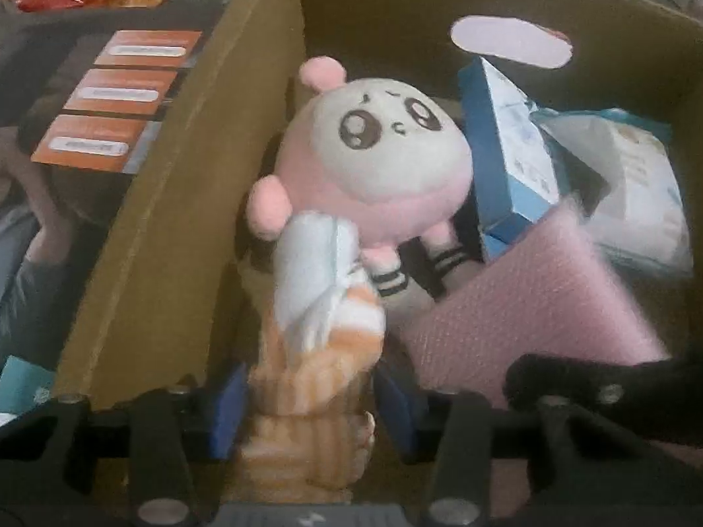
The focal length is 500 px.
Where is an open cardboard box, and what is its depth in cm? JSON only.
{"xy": [187, 173], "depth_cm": 15.6}
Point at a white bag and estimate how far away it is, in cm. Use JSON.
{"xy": [629, 179], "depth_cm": 20.3}
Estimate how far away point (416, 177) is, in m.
0.20
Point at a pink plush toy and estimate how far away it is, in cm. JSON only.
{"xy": [371, 160], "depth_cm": 19.8}
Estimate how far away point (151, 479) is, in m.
0.07
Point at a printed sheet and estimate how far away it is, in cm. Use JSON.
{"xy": [28, 173], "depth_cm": 35.7}
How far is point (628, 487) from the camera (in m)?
0.06
